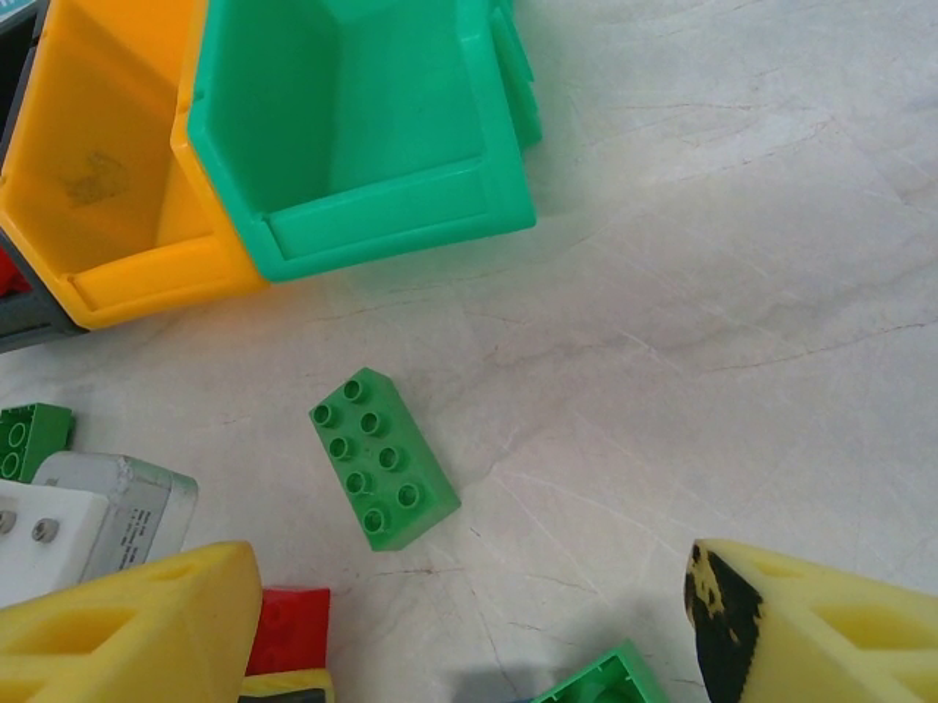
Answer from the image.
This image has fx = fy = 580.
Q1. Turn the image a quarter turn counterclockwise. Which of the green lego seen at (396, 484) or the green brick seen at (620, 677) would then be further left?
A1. the green lego

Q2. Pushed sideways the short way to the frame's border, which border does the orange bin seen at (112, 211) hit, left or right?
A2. left

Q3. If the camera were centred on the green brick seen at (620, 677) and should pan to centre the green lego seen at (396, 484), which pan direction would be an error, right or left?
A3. right

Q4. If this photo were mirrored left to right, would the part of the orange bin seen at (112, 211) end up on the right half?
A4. yes

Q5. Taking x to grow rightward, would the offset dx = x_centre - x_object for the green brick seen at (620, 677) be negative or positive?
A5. negative

